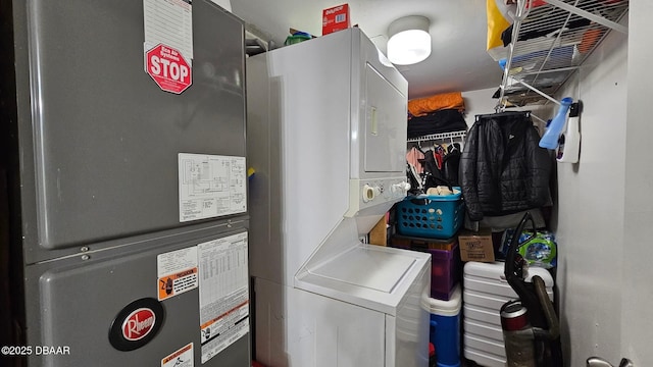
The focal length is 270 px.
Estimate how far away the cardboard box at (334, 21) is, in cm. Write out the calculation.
Endpoints: (348, 3), (322, 35)
Real size ≈ 21.4 cm
Size in pixels = sqrt((348 - 322)^2 + (35 - 3)^2) = 41 px
Depth = focal length * real size / size in pixels = 270 * 21.4 / 41 = 140.9 cm
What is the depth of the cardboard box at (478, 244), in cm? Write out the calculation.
Endpoints: (458, 245), (493, 245)
Real size ≈ 28.9 cm
Size in pixels = 493 - 458 = 35 px
Depth = focal length * real size / size in pixels = 270 * 28.9 / 35 = 222.9 cm
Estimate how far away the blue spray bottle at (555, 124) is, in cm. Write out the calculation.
Endpoints: (572, 98), (545, 148)
Real size ≈ 34.2 cm
Size in pixels = sqrt((572 - 545)^2 + (148 - 98)^2) = 57 px
Depth = focal length * real size / size in pixels = 270 * 34.2 / 57 = 162.0 cm
